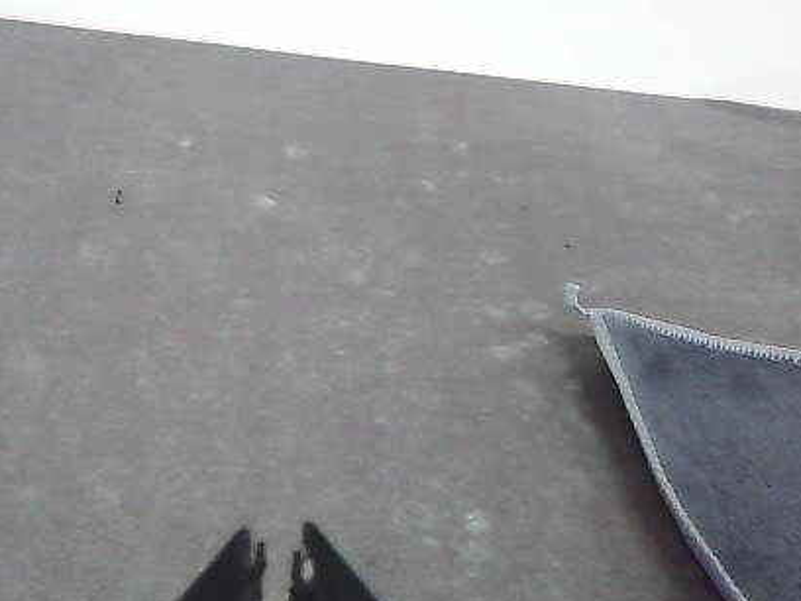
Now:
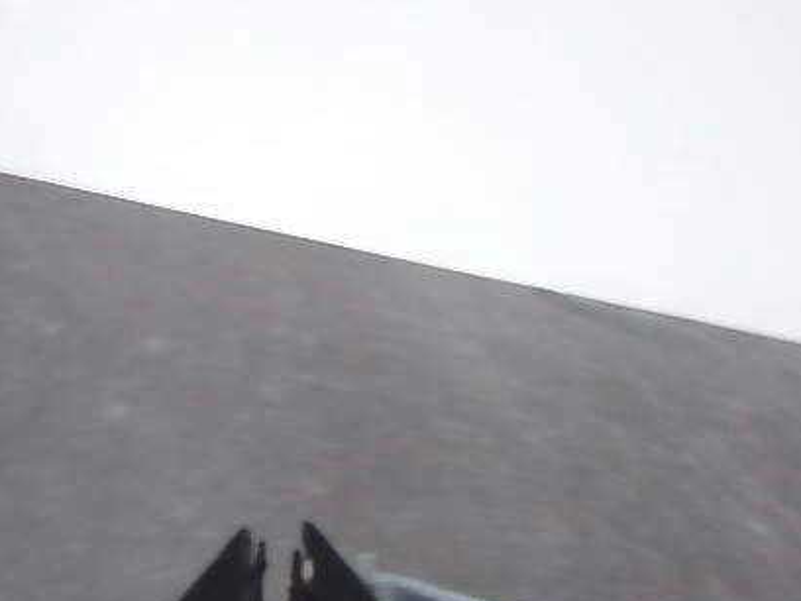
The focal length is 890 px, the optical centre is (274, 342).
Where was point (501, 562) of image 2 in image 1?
[725, 316]
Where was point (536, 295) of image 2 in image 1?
[709, 108]
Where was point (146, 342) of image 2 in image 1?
[286, 150]
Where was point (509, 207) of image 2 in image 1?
[670, 3]
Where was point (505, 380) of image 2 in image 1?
[691, 172]
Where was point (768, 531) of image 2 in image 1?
out of view
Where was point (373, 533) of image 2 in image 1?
[569, 293]
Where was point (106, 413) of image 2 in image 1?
[254, 203]
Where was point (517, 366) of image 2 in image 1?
[702, 161]
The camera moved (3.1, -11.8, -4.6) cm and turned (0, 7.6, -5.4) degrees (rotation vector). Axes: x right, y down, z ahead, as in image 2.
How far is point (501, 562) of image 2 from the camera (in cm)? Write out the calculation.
Match in image 1: (725, 316)
Lens distortion: small
Corrected for the turn = (725, 316) rotated by (0, -7.6, 5.4) degrees = (586, 352)
Disparity in y = 352 - 562 = -210 px
Pixels from centre = 352 - 342 = 10 px
Depth = (focal length * move down - pixels from centre * move ahead) / disparity = (890 * (-11.8) - 10 * (-4.6)) / (-210) = (-10502 - (-46)) / (-210) = -10456 / (-210) = 49.8 cm
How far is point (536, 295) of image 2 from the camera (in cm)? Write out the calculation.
Match in image 1: (709, 108)
Lens distortion: small
Corrected for the turn = (709, 108) rotated by (0, -7.6, 5.4) degrees = (590, 155)
Disparity in y = 155 - 295 = -140 px
Pixels from centre = 155 - 342 = -187 px
Depth = (focal length * move down - pixels from centre * move ahead) / disparity = (890 * (-11.8) - (-187) * (-4.6)) / (-140) = (-10502 - 860.2) / (-140) = -11362.2 / (-140) = 81.2 cm
